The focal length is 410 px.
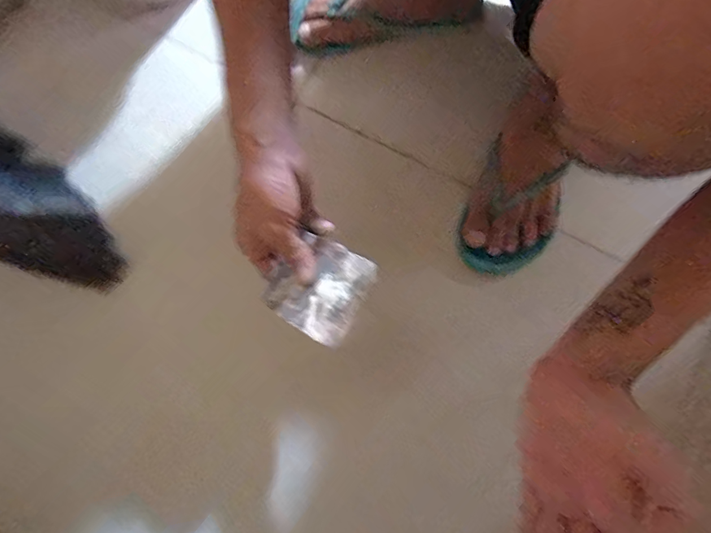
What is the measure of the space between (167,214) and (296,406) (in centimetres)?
32.3

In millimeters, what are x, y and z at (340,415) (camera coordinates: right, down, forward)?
(-22, 208, 565)

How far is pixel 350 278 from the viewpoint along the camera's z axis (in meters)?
0.34

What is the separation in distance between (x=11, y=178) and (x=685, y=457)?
0.80m

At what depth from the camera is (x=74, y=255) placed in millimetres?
485

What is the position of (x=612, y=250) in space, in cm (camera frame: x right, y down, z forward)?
(29.4, -1.8, 47.5)

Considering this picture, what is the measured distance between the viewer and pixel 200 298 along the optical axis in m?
0.60

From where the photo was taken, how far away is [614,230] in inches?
18.86

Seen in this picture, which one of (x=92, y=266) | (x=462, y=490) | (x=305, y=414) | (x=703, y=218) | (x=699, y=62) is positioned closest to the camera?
(x=699, y=62)

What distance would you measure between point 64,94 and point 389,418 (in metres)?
0.66

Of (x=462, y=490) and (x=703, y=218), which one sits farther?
(x=462, y=490)

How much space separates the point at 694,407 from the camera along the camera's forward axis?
0.41 m

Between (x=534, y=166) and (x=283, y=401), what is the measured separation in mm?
451

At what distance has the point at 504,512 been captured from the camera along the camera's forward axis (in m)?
0.39

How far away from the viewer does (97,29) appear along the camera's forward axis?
588mm

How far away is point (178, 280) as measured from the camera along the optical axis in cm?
58.5

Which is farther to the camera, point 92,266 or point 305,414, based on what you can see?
point 305,414

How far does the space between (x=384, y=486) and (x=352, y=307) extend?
27.6cm

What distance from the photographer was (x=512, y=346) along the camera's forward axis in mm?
504

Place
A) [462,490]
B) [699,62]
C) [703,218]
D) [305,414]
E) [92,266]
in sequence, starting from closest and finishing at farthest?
[699,62]
[703,218]
[462,490]
[92,266]
[305,414]

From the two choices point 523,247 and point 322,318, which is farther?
point 523,247

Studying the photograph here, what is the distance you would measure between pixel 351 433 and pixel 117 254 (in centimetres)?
38.5

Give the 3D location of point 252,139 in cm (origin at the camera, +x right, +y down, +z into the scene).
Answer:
(-8.1, -9.9, 31.9)
